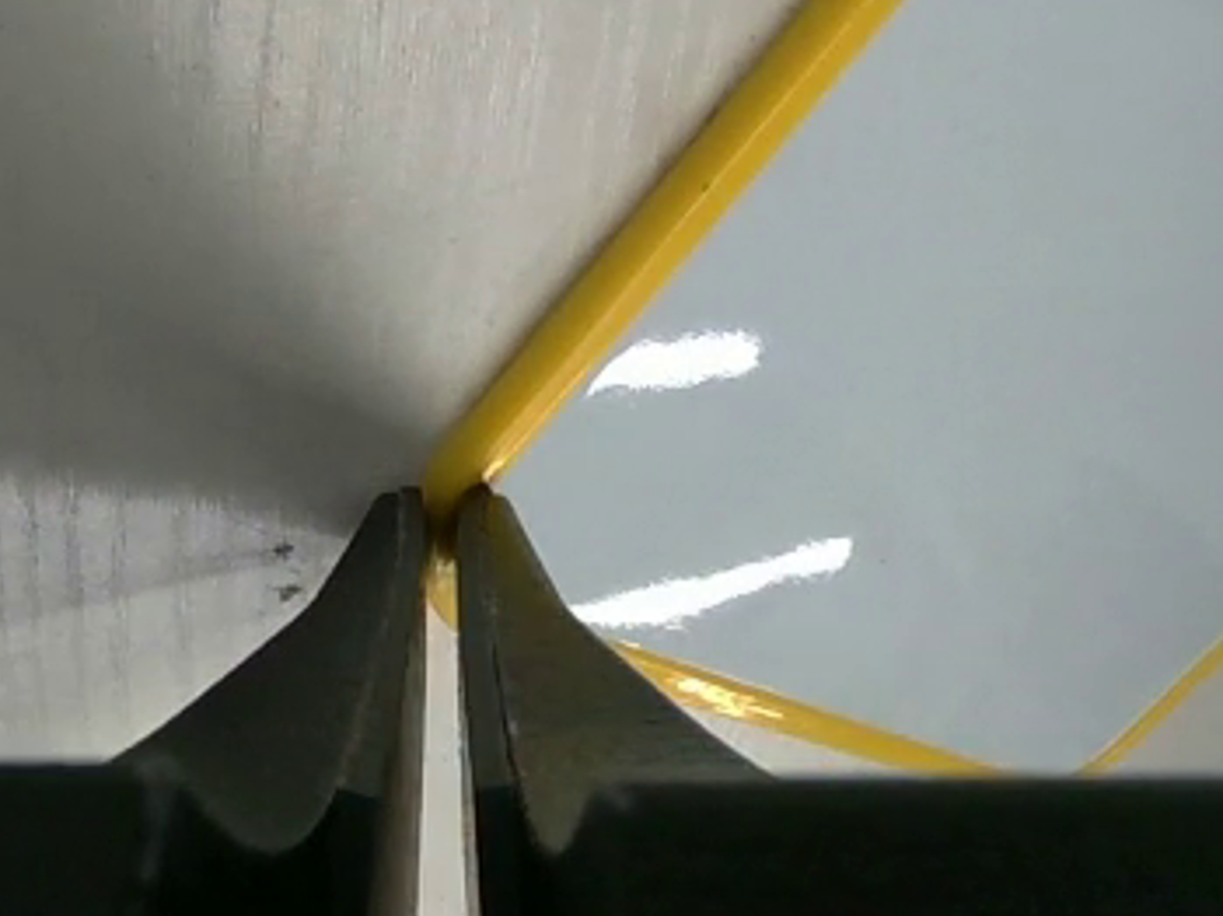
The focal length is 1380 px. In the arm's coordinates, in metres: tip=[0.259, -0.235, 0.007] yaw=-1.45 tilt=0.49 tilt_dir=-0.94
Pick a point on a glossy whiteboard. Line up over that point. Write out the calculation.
Glossy whiteboard: pixel (1172, 211)
Where the gripper would land: (397, 500)
Gap right in the picture ~ 0.108 m
Gap up in the picture ~ 0.012 m
Picture right, in the arm's axes = (cos(yaw), sin(yaw)) = (cos(-1.45), sin(-1.45)) = (0.121, -0.993)
Picture up, in the arm's axes = (-sin(yaw), cos(yaw)) = (0.993, 0.121)
Move = gap right * picture right + gap up * picture up = 0.108 * (0.121, -0.993) + 0.012 * (0.993, 0.121) = (0.025, -0.106) m
New position = tip + move = (0.259, -0.235) + (0.025, -0.106) = (0.284, -0.341) m
Length of the move = sqrt(0.025**2 + (-0.106)**2) = 0.109 m
Lined up already (within 0.02 m)? 0.109 >= 0.02, so no
